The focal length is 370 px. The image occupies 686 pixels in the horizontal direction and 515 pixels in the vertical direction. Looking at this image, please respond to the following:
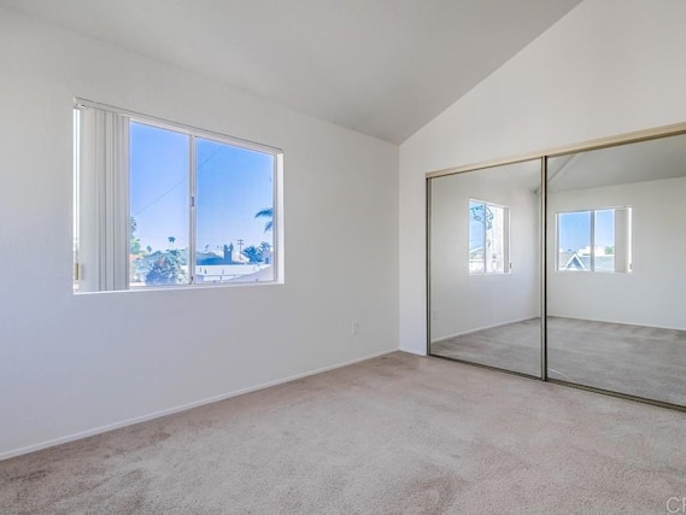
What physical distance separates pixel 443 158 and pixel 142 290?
3264 mm

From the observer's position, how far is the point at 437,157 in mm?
4253

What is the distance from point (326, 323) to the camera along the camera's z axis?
151 inches

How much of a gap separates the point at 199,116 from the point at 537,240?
3.31m

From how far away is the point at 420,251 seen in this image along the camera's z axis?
4.46 meters

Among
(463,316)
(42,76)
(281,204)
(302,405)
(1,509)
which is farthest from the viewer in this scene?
(463,316)

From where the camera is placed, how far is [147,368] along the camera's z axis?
269 cm

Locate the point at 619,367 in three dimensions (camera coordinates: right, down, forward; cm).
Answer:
(270, 107, 354)

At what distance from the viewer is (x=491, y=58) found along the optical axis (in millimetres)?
3532

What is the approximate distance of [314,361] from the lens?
3719mm

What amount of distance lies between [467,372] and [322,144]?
274 centimetres

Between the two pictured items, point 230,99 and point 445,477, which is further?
point 230,99

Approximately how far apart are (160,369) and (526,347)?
3695mm

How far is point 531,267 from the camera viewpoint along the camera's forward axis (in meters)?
3.95

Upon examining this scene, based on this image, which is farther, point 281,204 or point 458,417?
point 281,204

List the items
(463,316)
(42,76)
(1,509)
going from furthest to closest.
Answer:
(463,316), (42,76), (1,509)

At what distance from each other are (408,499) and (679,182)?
12.0ft

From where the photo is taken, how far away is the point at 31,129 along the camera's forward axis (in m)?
2.27

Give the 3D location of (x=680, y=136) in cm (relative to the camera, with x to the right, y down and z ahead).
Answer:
(263, -94, 281)

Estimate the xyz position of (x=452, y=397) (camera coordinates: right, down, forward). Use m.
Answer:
(0.91, 1.15, 3.03)

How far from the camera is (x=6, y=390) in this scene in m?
2.19

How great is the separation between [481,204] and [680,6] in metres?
2.49
